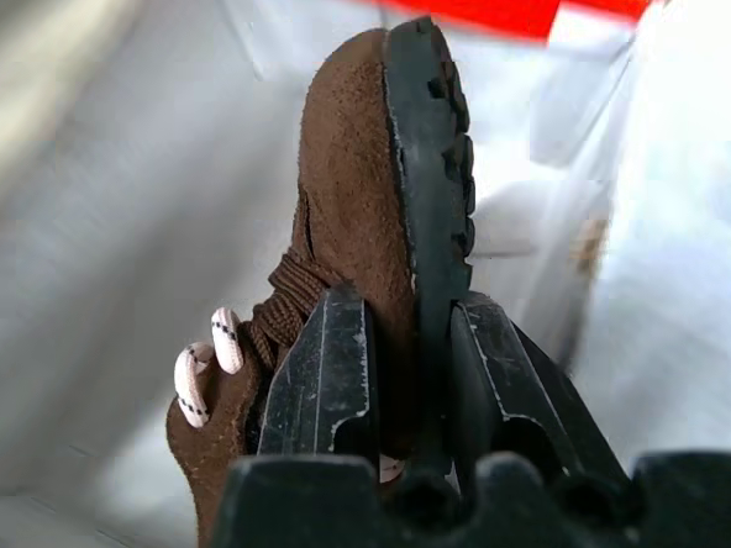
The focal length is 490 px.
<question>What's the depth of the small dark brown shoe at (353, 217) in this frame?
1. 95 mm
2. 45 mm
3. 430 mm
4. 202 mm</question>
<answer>1. 95 mm</answer>
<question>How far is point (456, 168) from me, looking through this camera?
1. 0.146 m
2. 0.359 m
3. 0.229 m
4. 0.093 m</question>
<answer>4. 0.093 m</answer>
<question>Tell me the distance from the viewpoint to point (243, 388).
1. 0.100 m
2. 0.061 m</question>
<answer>1. 0.100 m</answer>
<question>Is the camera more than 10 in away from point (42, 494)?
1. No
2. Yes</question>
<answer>1. No</answer>
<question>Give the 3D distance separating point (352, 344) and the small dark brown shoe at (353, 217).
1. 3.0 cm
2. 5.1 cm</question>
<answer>1. 3.0 cm</answer>
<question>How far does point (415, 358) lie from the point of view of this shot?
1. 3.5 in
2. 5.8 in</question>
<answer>1. 3.5 in</answer>
